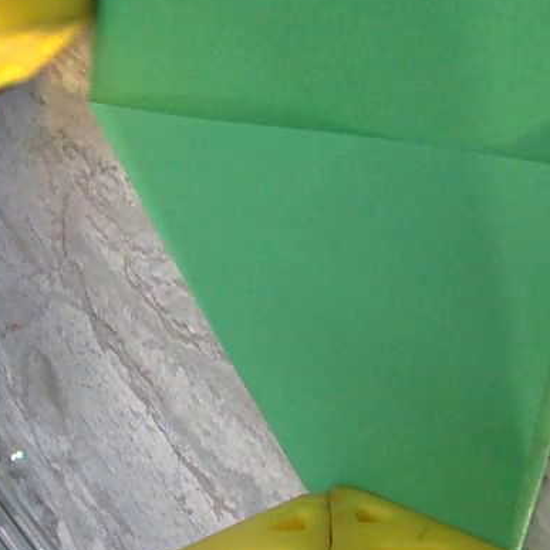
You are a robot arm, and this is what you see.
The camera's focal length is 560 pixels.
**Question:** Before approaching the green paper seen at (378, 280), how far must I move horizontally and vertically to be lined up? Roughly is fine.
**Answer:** right by 0.01 m, then up by 0.04 m

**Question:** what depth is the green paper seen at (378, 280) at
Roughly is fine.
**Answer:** about 0.08 m

